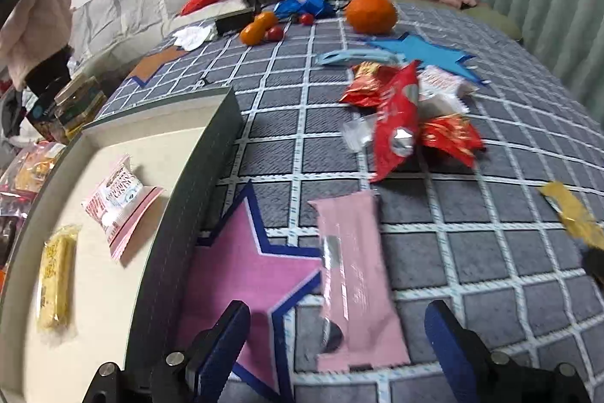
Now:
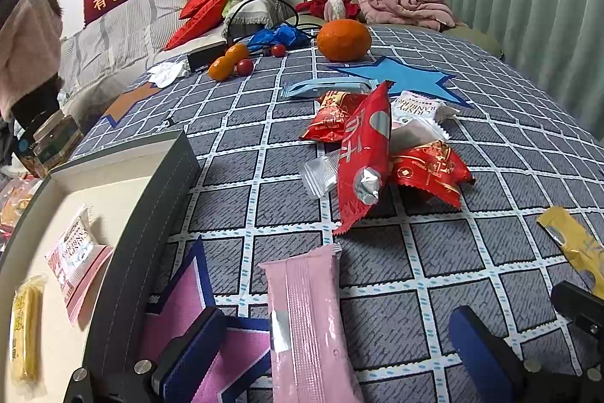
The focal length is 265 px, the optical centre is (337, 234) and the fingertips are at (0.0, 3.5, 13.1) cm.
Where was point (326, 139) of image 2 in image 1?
[361, 104]
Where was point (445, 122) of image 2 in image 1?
[464, 98]
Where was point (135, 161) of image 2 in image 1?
[177, 114]
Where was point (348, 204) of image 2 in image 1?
[384, 158]
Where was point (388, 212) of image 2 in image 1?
[413, 168]
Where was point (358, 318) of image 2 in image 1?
[391, 249]
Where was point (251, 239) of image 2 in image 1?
[298, 183]
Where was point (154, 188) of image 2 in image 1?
[208, 137]
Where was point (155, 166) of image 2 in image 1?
[208, 117]
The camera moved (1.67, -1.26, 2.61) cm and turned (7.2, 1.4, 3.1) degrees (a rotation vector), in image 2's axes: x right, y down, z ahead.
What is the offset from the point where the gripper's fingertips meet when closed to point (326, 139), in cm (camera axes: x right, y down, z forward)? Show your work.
Same point in image 1: (361, 104)
Lens distortion: too large to triangulate
Depth ≈ 16.9 cm
Right of the camera ≈ -0.7 cm
Down from the camera ≈ -6.4 cm
Offset = (right, down, depth) - fingertips = (-0.7, -6.4, 16.9) - (0.0, 3.5, 13.1) = (-0.7, -9.9, 3.8) cm
Is that point where the fingertips would close? no
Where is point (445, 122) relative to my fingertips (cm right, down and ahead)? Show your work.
Same point in image 1: (464, 98)
Lens distortion: too large to triangulate
Depth ≈ 20.6 cm
Right of the camera ≈ 9.6 cm
Down from the camera ≈ -9.9 cm
Offset = (right, down, depth) - fingertips = (9.6, -9.9, 20.6) - (0.0, 3.5, 13.1) = (9.6, -13.4, 7.5) cm
Is that point where the fingertips would close? no
